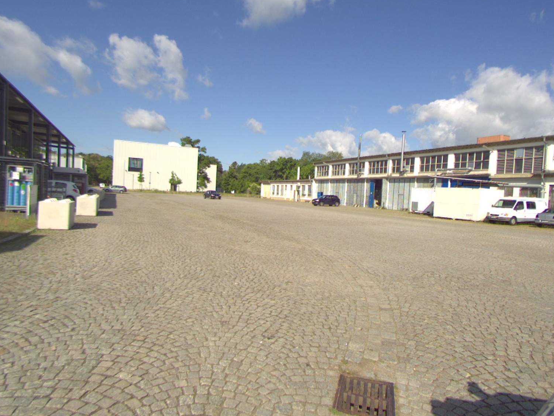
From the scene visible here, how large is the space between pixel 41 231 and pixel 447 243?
12.3m

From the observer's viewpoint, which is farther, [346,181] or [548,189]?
[346,181]

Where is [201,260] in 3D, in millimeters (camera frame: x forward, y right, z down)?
(7609, -1561, 1053)

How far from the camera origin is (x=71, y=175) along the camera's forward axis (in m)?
36.9

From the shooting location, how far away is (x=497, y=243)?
12.8 m

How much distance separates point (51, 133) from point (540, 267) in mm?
47447

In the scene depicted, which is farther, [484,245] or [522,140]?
[522,140]

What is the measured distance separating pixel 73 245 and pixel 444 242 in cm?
1105

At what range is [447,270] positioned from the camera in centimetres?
758

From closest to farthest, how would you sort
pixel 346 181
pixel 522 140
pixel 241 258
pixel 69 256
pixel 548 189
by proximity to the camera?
pixel 69 256 → pixel 241 258 → pixel 548 189 → pixel 522 140 → pixel 346 181

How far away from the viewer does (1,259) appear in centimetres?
648

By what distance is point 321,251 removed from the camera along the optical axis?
995 centimetres

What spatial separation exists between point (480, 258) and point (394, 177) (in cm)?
4199

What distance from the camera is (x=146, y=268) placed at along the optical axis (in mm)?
6498

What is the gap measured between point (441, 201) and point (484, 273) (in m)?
27.8

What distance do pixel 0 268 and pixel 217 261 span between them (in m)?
3.67

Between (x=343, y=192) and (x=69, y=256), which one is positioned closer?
(x=69, y=256)

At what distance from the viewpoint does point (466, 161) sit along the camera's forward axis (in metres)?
39.6

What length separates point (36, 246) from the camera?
802cm

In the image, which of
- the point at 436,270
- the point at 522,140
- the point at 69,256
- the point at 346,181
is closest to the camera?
the point at 69,256

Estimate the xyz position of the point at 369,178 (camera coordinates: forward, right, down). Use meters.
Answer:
(53.92, 13.64, -4.20)

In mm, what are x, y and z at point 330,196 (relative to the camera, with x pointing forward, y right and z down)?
(53506, 7787, -1561)

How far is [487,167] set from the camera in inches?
1481
